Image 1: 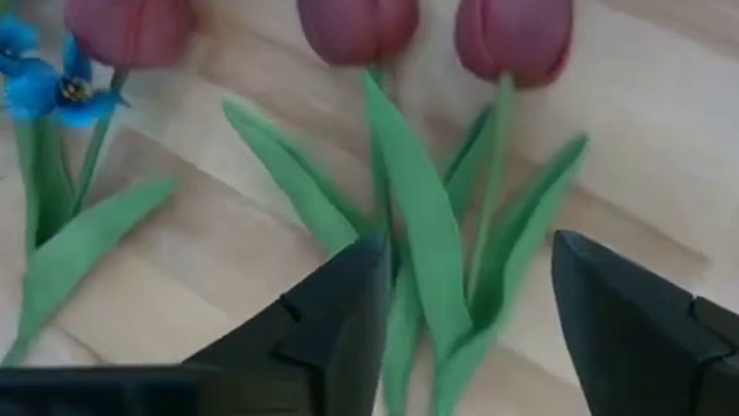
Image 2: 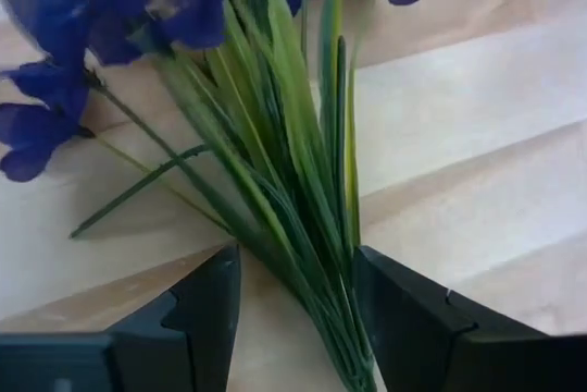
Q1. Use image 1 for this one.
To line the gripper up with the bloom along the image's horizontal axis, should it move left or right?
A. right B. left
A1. B

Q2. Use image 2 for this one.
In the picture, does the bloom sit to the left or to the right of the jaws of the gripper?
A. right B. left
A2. B

